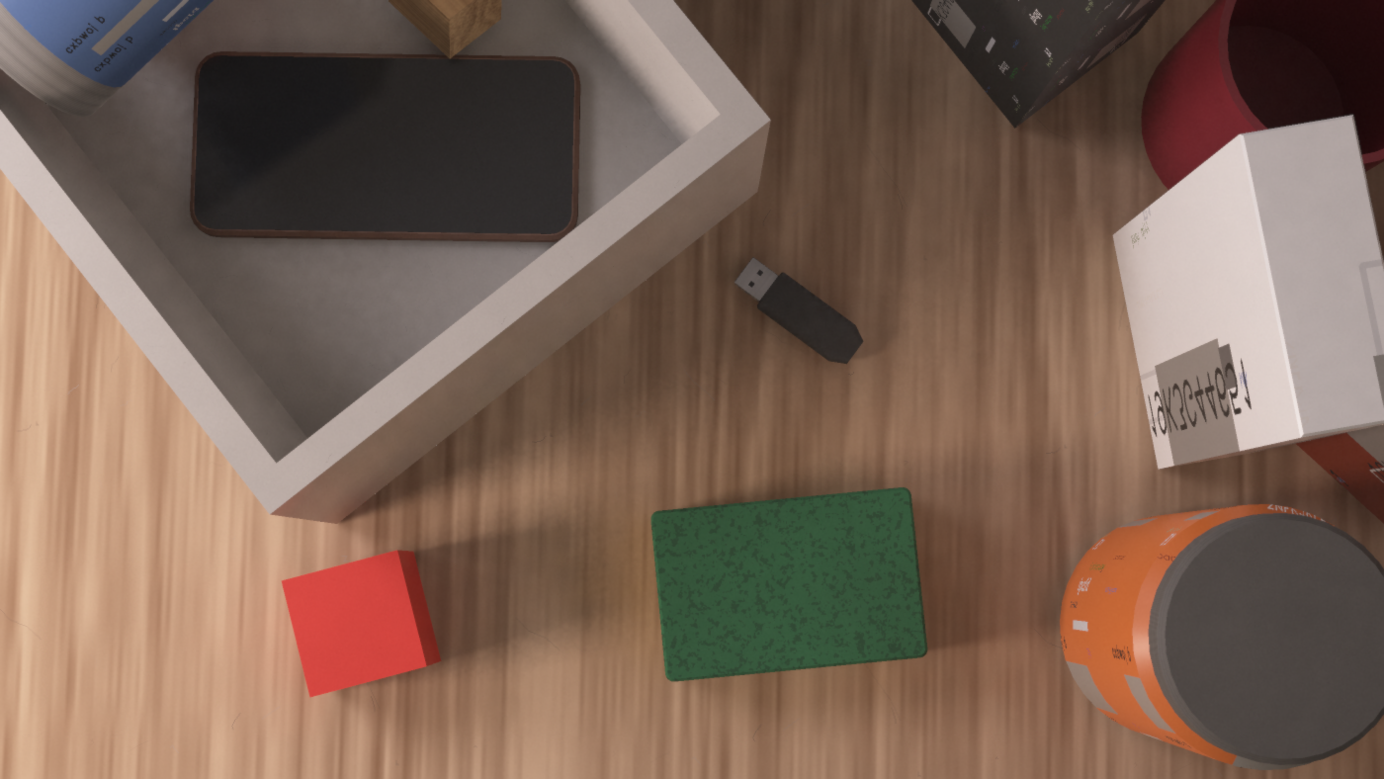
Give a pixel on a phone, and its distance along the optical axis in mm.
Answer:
(386, 146), 744 mm

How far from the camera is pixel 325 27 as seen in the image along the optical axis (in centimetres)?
75.7

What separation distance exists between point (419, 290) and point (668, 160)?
0.15m

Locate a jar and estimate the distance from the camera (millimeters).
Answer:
(1231, 634), 594 millimeters

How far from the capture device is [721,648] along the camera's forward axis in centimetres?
70.3

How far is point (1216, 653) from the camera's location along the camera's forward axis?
594 millimetres

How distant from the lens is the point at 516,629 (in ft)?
2.42

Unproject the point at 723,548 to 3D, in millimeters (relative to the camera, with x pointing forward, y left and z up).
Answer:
(706, -11, -56)

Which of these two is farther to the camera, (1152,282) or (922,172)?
(922,172)

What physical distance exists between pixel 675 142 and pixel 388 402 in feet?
0.60

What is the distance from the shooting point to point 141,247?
0.70 metres

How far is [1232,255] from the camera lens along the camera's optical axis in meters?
0.61

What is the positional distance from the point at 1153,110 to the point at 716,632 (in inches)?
9.84

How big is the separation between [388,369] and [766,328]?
0.14m

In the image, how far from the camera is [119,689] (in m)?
0.74

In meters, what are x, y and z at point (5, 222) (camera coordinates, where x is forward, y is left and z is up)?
(0.753, 0.258, 0.063)

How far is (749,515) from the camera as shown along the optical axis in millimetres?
707
